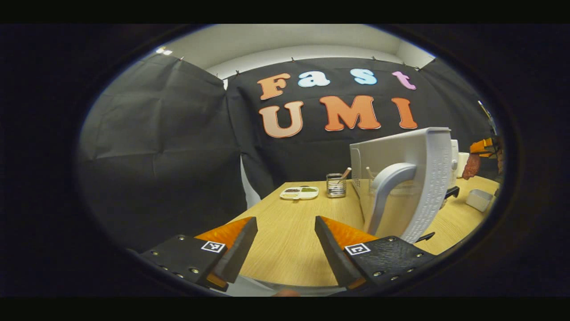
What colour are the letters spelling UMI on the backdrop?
The letters are orange, with the U a paler shade.
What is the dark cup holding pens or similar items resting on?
On the wooden table.
What is the distance between the point at x=300, y=203 and the spot near x=299, y=193, measured point to point in centimetres?
Roughly 10.3 centimeters.
From the camera, how far is the point at x=306, y=80 in centimetres?
Roughly 92.2 centimeters.
Find the distance between the point at x=300, y=203 and the camera. (Unit: centimetres)
Roughly 54.6 centimeters.
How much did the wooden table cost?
The photo can't show that.
